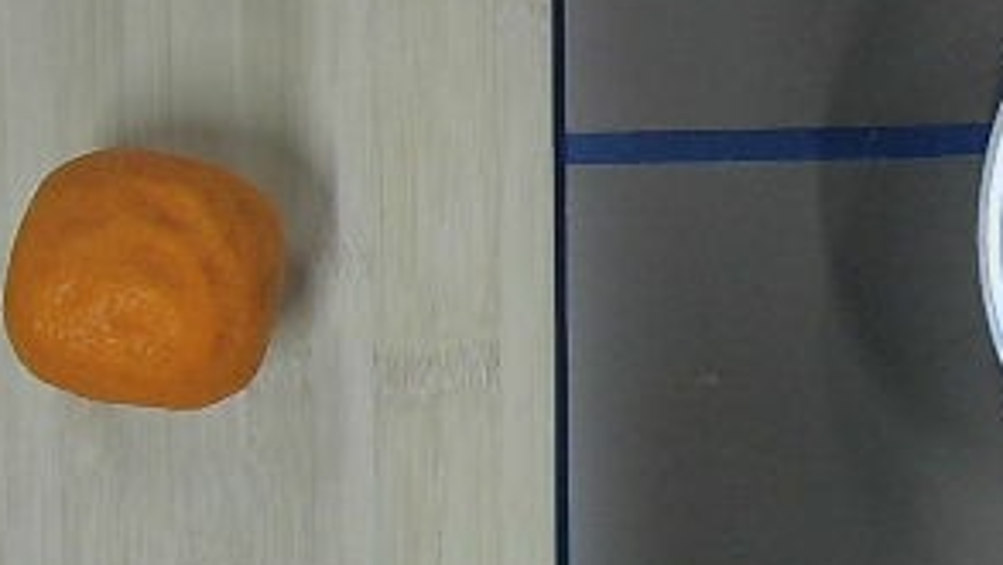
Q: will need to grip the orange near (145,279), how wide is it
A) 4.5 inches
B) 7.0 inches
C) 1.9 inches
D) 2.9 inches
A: D
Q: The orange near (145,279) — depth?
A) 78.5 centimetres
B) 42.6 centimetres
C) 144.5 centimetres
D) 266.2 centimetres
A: B
